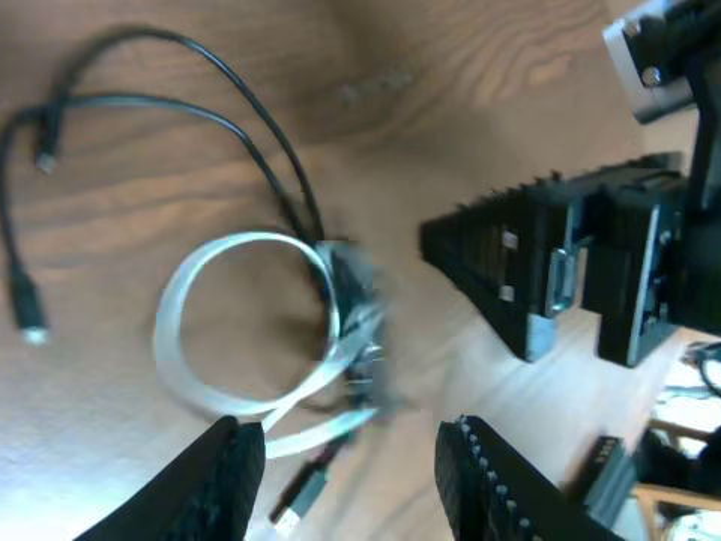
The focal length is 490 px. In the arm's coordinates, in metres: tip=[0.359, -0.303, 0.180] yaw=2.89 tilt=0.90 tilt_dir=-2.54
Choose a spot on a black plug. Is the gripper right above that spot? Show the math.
Black plug: pixel (23, 293)
Spot straight below the gripper: (104, 390)
Gap right in the picture ≈ -0.038 m
Gap up in the picture ≈ 0.043 m
Picture right, in the arm's axes = (cos(yaw), sin(yaw)) = (cos(2.89), sin(2.89)) = (-0.969, 0.249)
Picture up, in the arm's axes = (-sin(yaw), cos(yaw)) = (-0.249, -0.969)
Move = gap right × picture right + gap up × picture up = -0.038 × (-0.969, 0.249) + 0.043 × (-0.249, -0.969) = (0.026, -0.051) m
Target = tip + move = (0.359, -0.303) + (0.026, -0.051) = (0.385, -0.354) m
Distance to move = √(0.026² + (-0.051)²) = 0.057 m
Lined up (within 0.02 m)? 0.057 ≥ 0.02, so no
